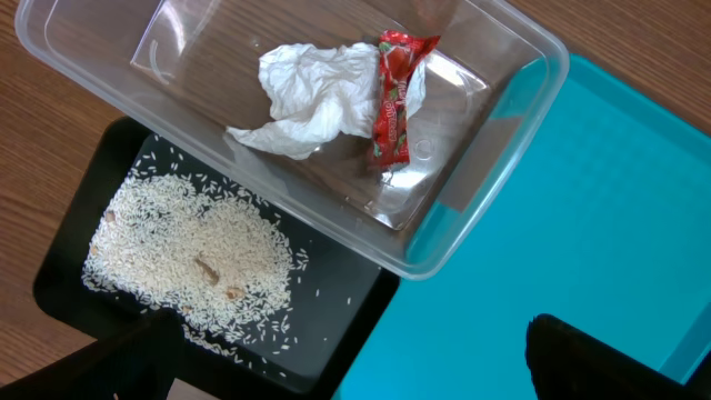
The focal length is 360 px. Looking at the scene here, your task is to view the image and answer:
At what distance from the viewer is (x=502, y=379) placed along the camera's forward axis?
359mm

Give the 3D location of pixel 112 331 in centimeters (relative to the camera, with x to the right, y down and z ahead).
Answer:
(-22.5, 12.0, 32.8)

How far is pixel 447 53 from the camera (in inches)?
12.46

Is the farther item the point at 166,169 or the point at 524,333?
the point at 524,333

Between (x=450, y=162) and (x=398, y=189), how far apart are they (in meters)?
0.054

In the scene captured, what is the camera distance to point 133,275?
13.19 inches

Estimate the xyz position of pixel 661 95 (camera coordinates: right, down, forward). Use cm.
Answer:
(28.0, -9.8, 32.9)

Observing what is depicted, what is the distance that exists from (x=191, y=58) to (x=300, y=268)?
211 millimetres

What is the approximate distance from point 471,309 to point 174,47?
0.362 m

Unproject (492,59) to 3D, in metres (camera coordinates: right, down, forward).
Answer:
(0.112, -0.117, 0.296)

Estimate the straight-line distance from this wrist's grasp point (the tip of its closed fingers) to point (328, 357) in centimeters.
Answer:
28.6

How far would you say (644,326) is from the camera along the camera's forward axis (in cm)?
35.5

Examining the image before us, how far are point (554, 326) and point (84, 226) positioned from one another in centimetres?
36.7

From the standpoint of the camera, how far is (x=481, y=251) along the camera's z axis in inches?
13.46

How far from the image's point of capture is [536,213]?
340mm

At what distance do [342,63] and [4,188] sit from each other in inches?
12.94

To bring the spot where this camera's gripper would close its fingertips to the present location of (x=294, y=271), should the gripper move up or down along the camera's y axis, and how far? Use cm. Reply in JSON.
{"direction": "down", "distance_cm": 3.3}

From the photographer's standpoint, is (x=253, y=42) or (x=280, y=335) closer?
(x=253, y=42)

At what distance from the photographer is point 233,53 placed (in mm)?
314

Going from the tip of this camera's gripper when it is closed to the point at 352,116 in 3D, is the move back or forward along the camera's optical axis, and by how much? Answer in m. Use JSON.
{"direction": "forward", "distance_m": 0.185}

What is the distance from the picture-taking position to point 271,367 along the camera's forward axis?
353mm

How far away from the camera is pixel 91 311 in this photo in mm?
329

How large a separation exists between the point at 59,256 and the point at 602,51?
0.511 meters

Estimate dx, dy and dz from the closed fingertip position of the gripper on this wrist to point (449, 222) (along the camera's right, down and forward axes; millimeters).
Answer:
(68, -18, 167)

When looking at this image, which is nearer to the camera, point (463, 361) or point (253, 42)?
point (253, 42)
